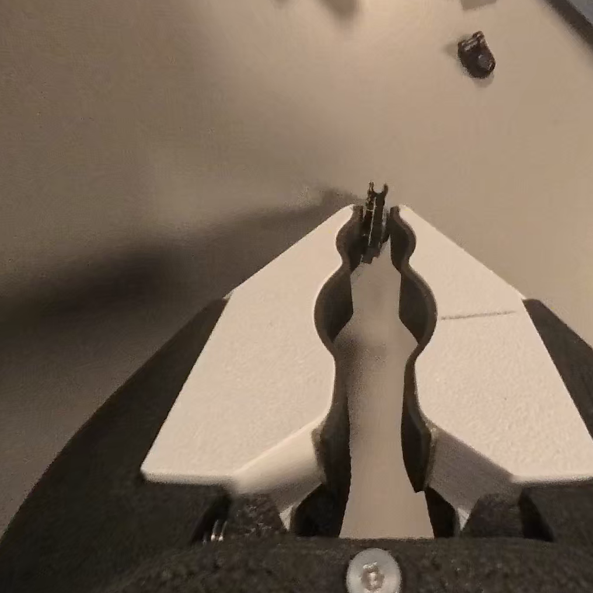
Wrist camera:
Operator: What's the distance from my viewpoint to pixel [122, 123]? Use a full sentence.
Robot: Pixel [122, 123] has a depth from the camera of 6.5 inches.
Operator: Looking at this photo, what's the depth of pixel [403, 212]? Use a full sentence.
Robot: Pixel [403, 212] is at a depth of 4.8 inches.
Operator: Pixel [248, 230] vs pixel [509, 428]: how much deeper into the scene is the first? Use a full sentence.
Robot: Pixel [248, 230] is more remote from the camera than pixel [509, 428] by 3.6 inches.
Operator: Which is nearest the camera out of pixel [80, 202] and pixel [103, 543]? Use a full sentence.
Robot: Looking at pixel [80, 202] and pixel [103, 543], what sits nearer the lens is pixel [103, 543].
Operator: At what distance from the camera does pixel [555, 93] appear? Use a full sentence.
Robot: Pixel [555, 93] appears at a camera distance of 5.5 inches.
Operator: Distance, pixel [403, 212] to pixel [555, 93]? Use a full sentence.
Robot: A straight line from pixel [403, 212] to pixel [555, 93] would be 2.9 inches long.
